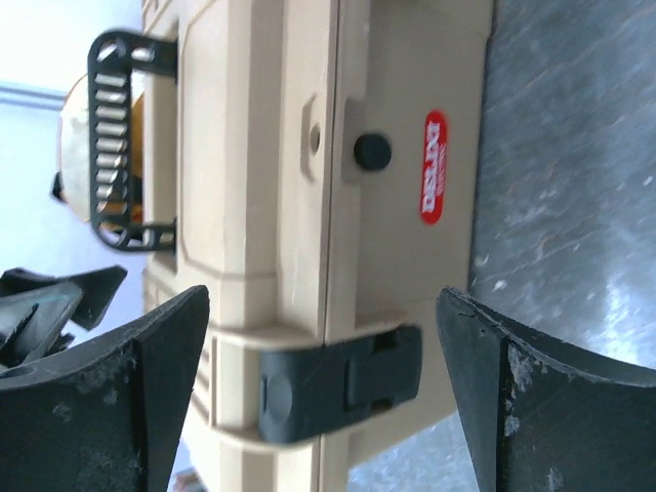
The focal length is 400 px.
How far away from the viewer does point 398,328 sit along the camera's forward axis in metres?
0.240

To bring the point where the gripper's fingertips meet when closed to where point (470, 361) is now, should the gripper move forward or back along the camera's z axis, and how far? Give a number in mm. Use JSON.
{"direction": "back", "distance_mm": 34}

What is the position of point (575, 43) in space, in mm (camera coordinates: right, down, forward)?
(165, -135, 263)

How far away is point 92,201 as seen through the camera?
0.875ft

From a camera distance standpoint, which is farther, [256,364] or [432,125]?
[432,125]

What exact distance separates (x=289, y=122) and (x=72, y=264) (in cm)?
68.1

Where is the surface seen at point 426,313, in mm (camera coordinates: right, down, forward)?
(71, 46, 282)

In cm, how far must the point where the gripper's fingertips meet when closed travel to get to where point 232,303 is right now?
8.0

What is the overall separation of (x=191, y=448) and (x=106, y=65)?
25.9 centimetres

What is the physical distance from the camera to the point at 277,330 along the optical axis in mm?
212

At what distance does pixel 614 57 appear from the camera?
0.807ft

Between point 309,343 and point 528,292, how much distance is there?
0.184m

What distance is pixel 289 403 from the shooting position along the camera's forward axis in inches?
7.74

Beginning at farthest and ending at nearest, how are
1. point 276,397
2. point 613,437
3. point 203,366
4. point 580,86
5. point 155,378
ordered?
1. point 580,86
2. point 203,366
3. point 276,397
4. point 155,378
5. point 613,437

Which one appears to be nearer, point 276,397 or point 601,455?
point 601,455

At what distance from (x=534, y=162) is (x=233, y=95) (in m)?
0.216

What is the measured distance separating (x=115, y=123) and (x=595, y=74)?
318 millimetres

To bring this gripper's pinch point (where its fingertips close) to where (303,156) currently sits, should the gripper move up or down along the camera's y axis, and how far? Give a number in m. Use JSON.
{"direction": "up", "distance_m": 0.065}

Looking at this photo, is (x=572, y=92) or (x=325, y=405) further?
(x=572, y=92)

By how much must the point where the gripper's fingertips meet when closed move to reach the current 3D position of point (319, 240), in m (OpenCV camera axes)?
(-0.001, -0.021, 0.052)

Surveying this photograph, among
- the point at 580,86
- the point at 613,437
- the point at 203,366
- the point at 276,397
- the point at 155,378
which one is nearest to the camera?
the point at 613,437

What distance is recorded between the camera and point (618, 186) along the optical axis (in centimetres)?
24.6

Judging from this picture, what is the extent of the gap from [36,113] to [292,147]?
0.729 m

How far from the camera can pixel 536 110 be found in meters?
0.286

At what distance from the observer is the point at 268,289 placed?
21.9cm

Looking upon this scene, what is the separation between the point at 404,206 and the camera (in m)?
0.265

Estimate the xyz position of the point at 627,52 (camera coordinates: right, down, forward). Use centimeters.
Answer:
(18.2, -11.8, 24.0)
